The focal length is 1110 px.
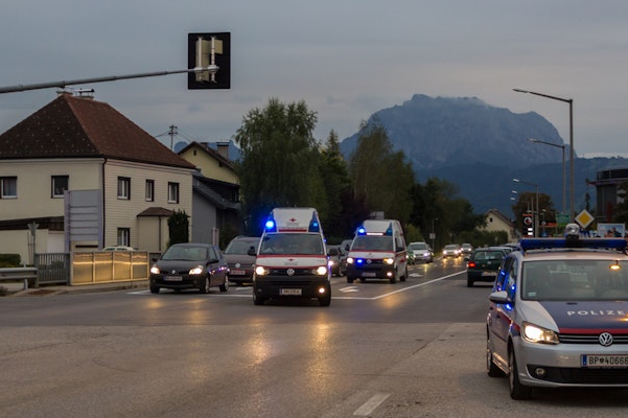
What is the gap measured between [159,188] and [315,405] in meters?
60.3

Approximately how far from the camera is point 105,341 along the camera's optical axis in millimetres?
17958

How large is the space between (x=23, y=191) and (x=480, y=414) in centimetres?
5883

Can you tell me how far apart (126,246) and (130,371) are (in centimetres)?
5379

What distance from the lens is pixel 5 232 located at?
6307cm

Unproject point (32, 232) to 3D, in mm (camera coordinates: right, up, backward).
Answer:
(-9296, -787, -37184)

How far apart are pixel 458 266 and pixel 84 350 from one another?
61529mm

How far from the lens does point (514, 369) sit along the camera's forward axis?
1106cm

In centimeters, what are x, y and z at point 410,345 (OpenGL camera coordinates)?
(153, -217, -1759)

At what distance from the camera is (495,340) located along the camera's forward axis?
41.0 ft

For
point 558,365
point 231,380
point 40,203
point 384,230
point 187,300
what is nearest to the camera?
point 558,365

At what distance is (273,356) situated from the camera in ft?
50.9

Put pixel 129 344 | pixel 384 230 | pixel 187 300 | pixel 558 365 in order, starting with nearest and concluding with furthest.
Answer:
pixel 558 365 < pixel 129 344 < pixel 187 300 < pixel 384 230

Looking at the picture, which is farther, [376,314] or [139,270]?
[139,270]

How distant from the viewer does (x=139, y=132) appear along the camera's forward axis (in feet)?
238

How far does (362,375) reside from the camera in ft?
43.8

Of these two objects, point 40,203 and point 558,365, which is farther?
point 40,203

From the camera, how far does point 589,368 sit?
1057 centimetres

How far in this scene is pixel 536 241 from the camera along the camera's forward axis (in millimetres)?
14055

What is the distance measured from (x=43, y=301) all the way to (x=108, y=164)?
3589 centimetres

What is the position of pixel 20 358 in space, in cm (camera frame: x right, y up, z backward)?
(-402, -205, -1531)

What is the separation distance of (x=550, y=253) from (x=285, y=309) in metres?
14.8

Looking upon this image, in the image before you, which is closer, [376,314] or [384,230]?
[376,314]
